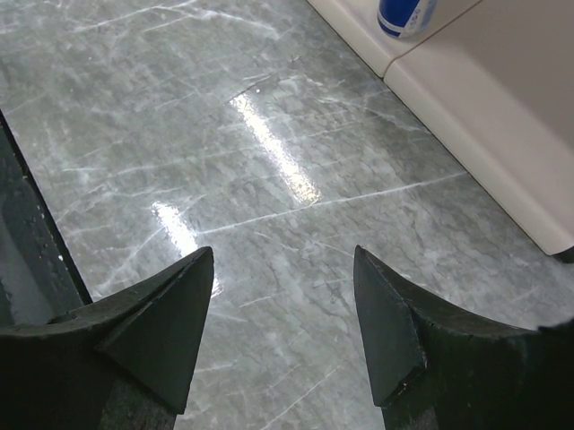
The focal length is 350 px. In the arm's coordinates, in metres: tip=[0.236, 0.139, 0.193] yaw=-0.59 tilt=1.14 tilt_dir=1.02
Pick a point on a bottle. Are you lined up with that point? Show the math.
Bottle: pixel (404, 18)
Going straight down, the gripper lands at: (306, 284)
Error right in the image ≈ 0.094 m
Error up in the image ≈ 0.240 m
Image right, in the arm's axes = (cos(yaw), sin(yaw)) = (cos(-0.59), sin(-0.59)) = (0.831, -0.556)
Image up, in the arm's axes = (-sin(yaw), cos(yaw)) = (0.556, 0.831)
Move = error right * image right + error up * image up = 0.094 * (0.831, -0.556) + 0.240 * (0.556, 0.831) = (0.212, 0.147) m
New position = tip + move = (0.236, 0.139) + (0.212, 0.147) = (0.448, 0.286) m
Length of the move = sqrt(0.212^2 + 0.147^2) = 0.258 m
Lined up (within 0.02 m)? 0.258 >= 0.02, so no
